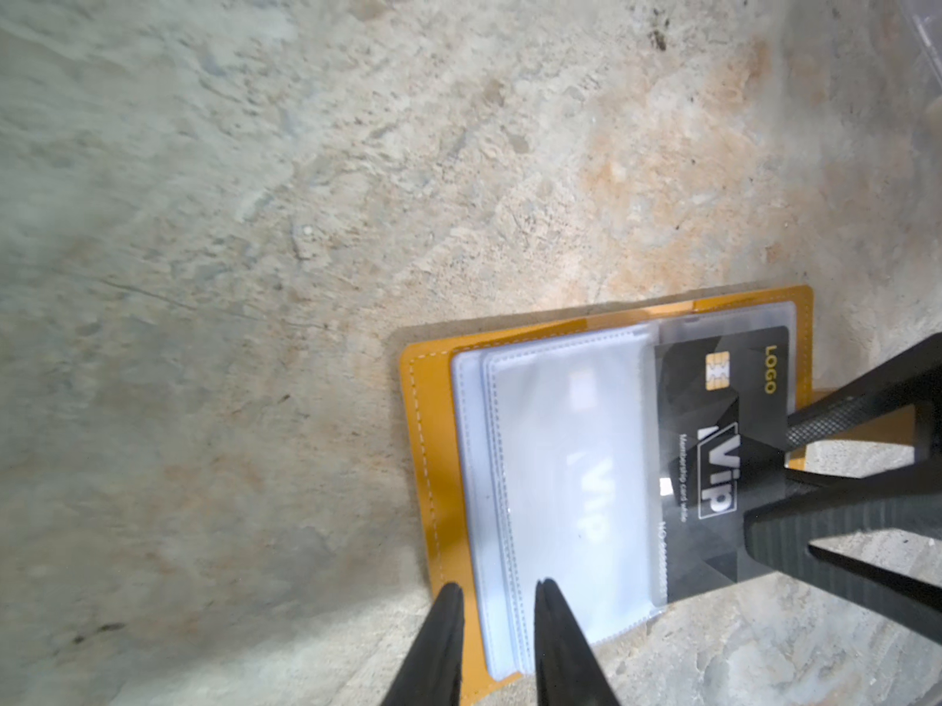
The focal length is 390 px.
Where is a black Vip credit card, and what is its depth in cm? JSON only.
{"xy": [723, 378], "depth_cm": 13.0}
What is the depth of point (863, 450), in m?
0.19
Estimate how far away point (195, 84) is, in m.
0.08
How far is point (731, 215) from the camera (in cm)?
13.8
